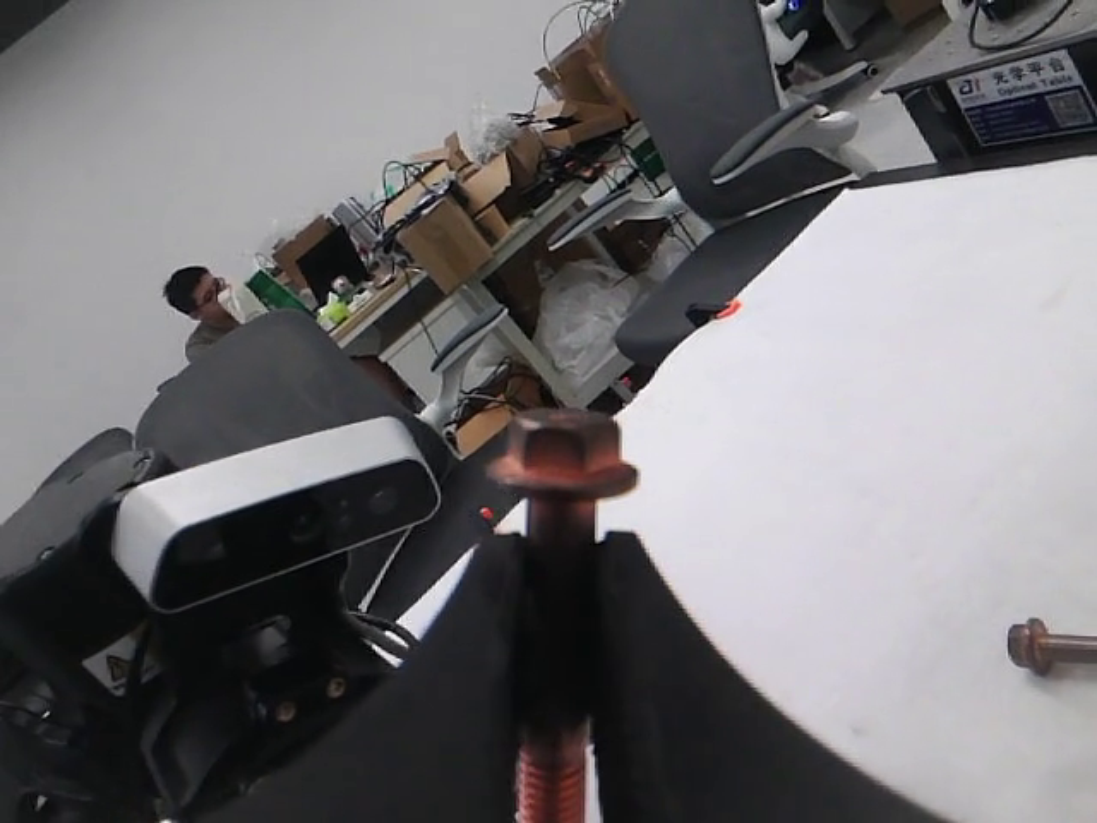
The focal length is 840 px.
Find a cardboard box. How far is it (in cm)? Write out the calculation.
Location: (443, 240)
Edge pixels: (423, 215), (470, 273)
Apparent span = sqrt((470 - 423)^2 + (273 - 215)^2) = 75 px
Actual span: about 21.1 cm
Depth = focal length * actual span / apparent span = 840 * 21.1 / 75 = 236.3 cm
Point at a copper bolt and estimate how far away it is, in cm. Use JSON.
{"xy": [1034, 647], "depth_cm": 29.7}
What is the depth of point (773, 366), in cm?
61.2
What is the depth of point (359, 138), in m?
3.539
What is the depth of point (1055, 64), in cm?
61.2
